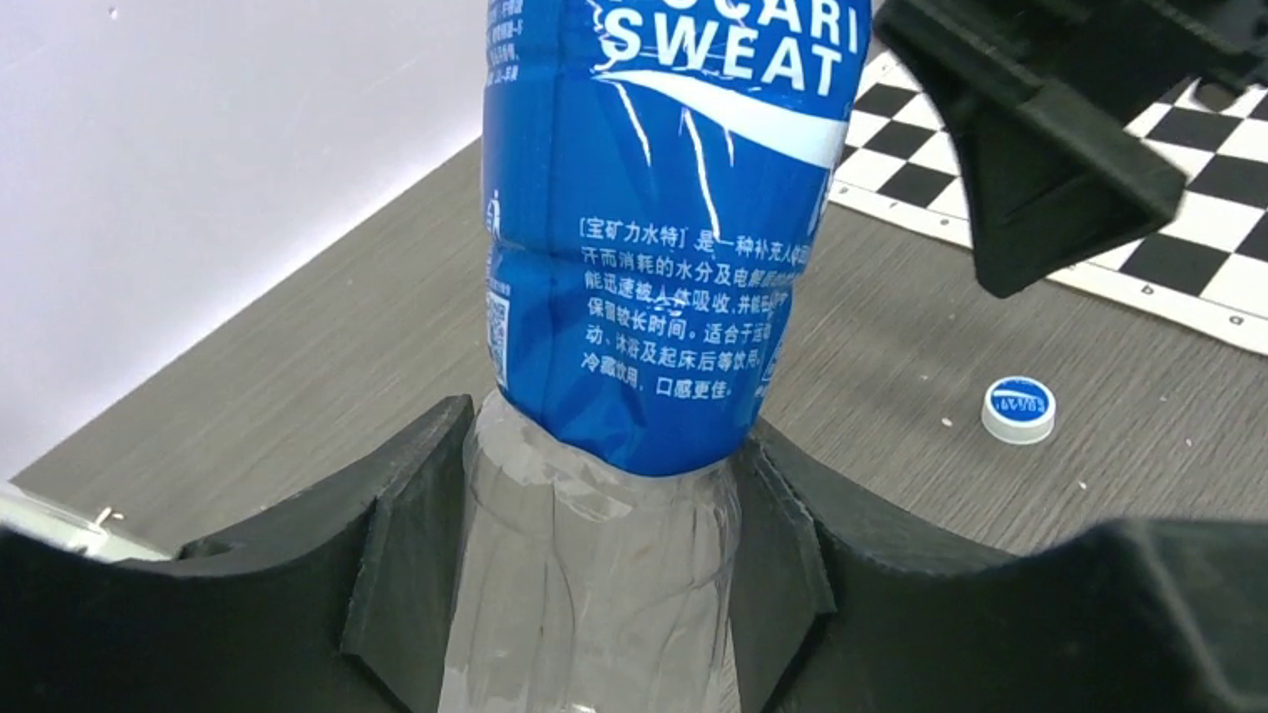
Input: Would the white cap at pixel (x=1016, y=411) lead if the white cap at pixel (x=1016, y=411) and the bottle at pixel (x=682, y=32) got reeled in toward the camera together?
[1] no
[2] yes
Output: [1]
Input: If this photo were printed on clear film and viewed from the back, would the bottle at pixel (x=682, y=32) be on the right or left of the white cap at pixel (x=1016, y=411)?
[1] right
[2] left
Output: [1]
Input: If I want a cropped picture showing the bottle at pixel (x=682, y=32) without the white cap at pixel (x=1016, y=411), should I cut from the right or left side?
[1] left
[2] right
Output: [2]
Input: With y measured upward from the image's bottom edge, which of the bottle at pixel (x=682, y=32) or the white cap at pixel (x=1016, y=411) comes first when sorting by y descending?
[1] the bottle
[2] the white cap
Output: [1]
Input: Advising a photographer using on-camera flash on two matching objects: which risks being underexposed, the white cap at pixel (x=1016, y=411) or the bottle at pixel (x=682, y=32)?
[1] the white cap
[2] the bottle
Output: [1]
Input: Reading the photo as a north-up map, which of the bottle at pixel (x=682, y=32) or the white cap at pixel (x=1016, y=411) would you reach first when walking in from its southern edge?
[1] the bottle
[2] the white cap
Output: [2]
